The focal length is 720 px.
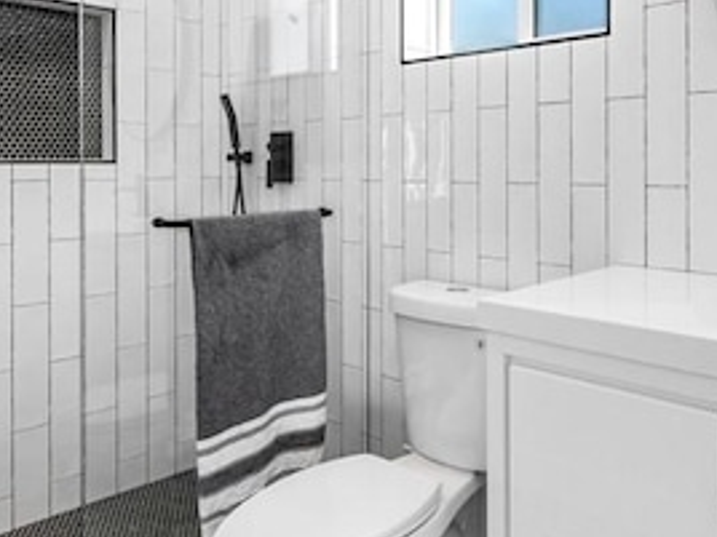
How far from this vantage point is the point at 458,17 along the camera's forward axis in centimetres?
199

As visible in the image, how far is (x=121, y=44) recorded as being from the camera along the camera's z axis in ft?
5.73

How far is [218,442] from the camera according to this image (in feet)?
5.82

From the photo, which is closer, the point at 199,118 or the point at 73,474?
the point at 199,118

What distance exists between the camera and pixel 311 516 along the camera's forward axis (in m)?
1.49

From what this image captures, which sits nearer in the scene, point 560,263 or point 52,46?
point 560,263

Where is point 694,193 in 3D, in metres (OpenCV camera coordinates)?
(0.69, -0.15, 1.37)

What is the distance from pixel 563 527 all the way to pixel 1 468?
1.89 metres

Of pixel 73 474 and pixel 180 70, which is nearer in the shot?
pixel 180 70

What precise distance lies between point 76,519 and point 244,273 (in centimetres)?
122

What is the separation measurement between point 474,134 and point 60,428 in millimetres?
1622

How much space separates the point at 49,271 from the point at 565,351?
1860 mm

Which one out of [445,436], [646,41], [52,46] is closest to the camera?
[646,41]

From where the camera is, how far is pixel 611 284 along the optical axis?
135 cm

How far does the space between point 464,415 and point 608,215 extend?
21.6 inches

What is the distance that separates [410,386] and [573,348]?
0.70 meters

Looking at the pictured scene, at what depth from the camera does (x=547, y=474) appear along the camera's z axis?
1.20 metres

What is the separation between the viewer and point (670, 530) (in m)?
1.02

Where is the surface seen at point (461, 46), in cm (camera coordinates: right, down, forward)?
(29, -63, 197)

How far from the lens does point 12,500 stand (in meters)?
2.54

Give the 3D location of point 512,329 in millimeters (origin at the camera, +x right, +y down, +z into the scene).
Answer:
(264, 100, 1213)

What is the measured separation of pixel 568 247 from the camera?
1634mm

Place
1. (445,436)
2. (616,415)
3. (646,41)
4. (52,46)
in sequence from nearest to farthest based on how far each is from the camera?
(616,415)
(646,41)
(445,436)
(52,46)
